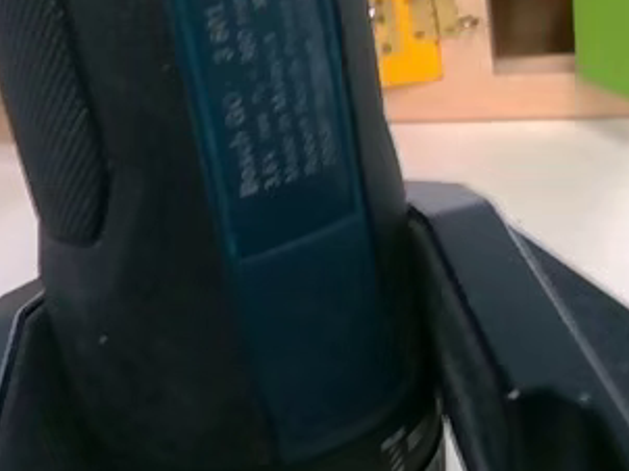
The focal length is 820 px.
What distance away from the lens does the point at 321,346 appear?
0.074 m

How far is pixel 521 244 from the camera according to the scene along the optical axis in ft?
0.257

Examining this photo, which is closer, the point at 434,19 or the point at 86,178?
the point at 86,178

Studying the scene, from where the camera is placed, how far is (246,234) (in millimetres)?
67

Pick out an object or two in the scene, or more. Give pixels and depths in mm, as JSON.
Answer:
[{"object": "electric screwdriver", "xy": [198, 130], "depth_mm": 63}]

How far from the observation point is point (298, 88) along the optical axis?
0.218ft

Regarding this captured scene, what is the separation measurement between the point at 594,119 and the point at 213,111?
0.409m

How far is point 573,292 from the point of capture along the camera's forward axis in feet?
0.235

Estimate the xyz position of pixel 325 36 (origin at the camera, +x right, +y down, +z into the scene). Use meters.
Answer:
(0.001, -0.016, 0.067)

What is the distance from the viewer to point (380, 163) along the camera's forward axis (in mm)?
75

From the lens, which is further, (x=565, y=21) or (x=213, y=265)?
(x=565, y=21)

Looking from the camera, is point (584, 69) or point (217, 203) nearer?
point (217, 203)

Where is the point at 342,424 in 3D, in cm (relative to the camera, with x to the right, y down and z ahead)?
(0.2, 1.7, 7.7)

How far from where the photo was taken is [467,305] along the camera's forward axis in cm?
7.0

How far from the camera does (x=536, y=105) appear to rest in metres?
0.438

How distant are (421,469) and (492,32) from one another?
0.365m

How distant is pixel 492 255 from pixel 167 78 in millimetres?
34
